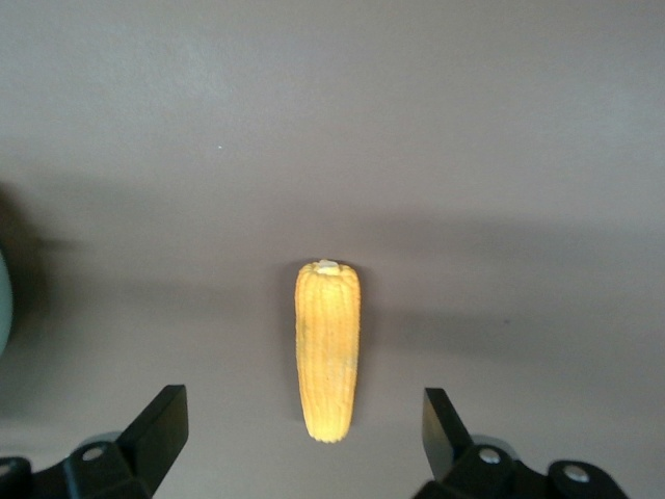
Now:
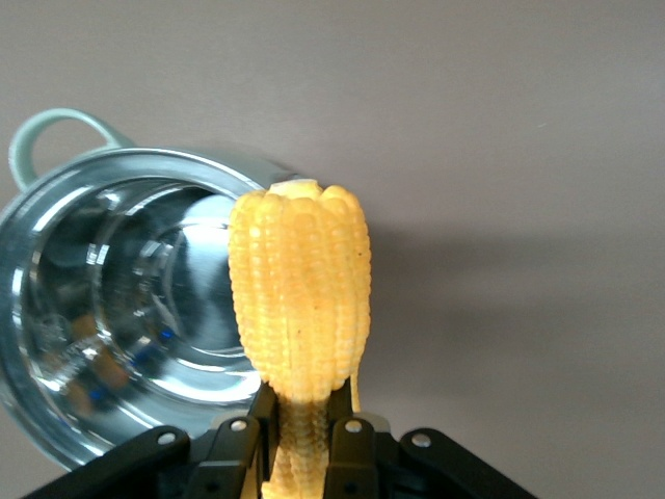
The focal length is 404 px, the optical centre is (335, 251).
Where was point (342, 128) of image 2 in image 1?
[6, 125]
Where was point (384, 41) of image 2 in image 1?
[45, 34]
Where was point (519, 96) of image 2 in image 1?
[192, 116]
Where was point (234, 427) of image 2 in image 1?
on the gripper
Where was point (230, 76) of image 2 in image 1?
out of view
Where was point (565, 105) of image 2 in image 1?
[242, 133]
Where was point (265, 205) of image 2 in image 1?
moved
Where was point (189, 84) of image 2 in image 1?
out of view
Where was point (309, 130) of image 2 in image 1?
out of view
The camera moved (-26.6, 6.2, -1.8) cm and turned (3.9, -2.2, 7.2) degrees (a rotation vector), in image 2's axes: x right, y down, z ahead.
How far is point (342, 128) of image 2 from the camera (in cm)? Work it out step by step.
In image 1: (6, 125)
Lens distortion: small
Without the rotation = (6, 125) rotated by (-3.9, 2.2, -7.2) degrees = (25, 197)
Parallax in x = 25 - 342 = -317 px
Pixels from centre = 25 - 335 = -310 px
Depth = (focal length * move right - pixels from centre * move ahead) / parallax = (404 * (-26.6) - (-310) * (-1.8)) / (-317) = (-10746.4 - 558) / (-317) = -11304.4 / (-317) = 35.7 cm
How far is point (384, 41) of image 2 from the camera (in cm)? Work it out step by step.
In image 1: (45, 34)
Lens distortion: small
Without the rotation = (45, 34) rotated by (-3.9, 2.2, -7.2) degrees = (54, 108)
Parallax in x = 54 - 384 = -330 px
Pixels from centre = 54 - 335 = -281 px
Depth = (focal length * move right - pixels from centre * move ahead) / parallax = (404 * (-26.6) - (-281) * (-1.8)) / (-330) = (-10746.4 - 505.8) / (-330) = -11252.2 / (-330) = 34.1 cm
